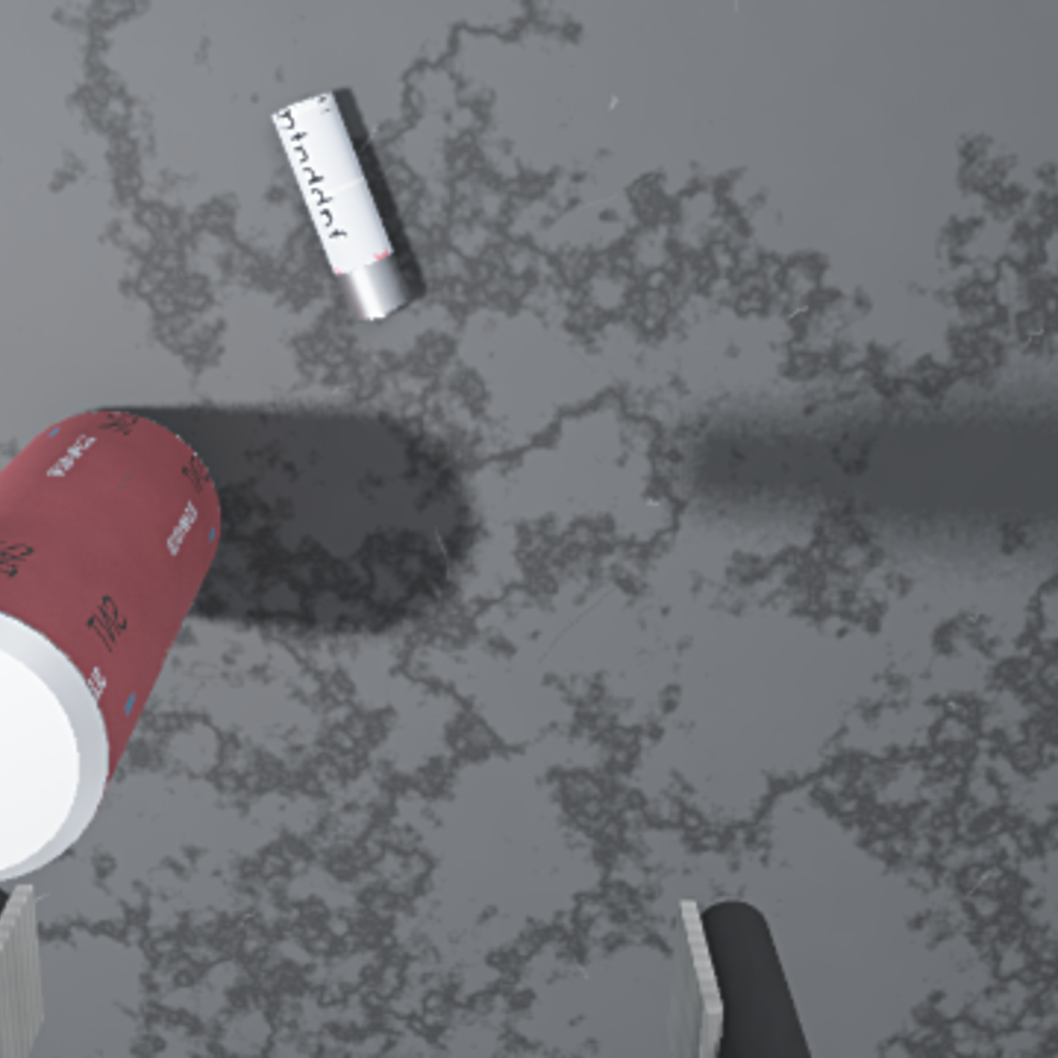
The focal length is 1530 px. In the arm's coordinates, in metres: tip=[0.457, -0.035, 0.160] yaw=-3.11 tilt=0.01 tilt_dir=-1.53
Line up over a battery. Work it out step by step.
Battery: at (342, 207)
Where the gripper would land: (413, 455)
Gap right in the image ≈ -0.016 m
Gap up in the image ≈ 0.062 m
Image right, in the arm's axes = (cos(yaw), sin(yaw)) = (cos(-3.11), sin(-3.11)) = (-1.000, -0.032)
Image up, in the arm's axes = (-sin(yaw), cos(yaw)) = (0.032, -1.000)
Move = gap right × image right + gap up × image up = -0.016 × (-1.000, -0.032) + 0.062 × (0.032, -1.000) = (0.018, -0.061) m
Target = tip + move = (0.457, -0.035) + (0.018, -0.061) = (0.475, -0.096) m
Length of the move = √(0.018² + (-0.061)²) = 0.064 m
Lined up before moving (within 0.02 m)? 0.064 ≥ 0.02, so no
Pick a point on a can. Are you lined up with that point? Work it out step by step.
Can: at (10, 656)
Where the gripper would land: (413, 455)
Gap right in the image ≈ -0.061 m
Gap up in the image ≈ 0.002 m
Image right, in the arm's axes = (cos(yaw), sin(yaw)) = (cos(-3.11), sin(-3.11)) = (-1.000, -0.032)
Image up, in the arm's axes = (-sin(yaw), cos(yaw)) = (0.032, -1.000)
Move = gap right × image right + gap up × image up = -0.061 × (-1.000, -0.032) + 0.002 × (0.032, -1.000) = (0.061, 0.000) m
Target = tip + move = (0.457, -0.035) + (0.061, 0.000) = (0.518, -0.035) m
Length of the move = √(0.061² + 0.000²) = 0.061 m
Lined up (within 0.02 m)? 0.061 ≥ 0.02, so no
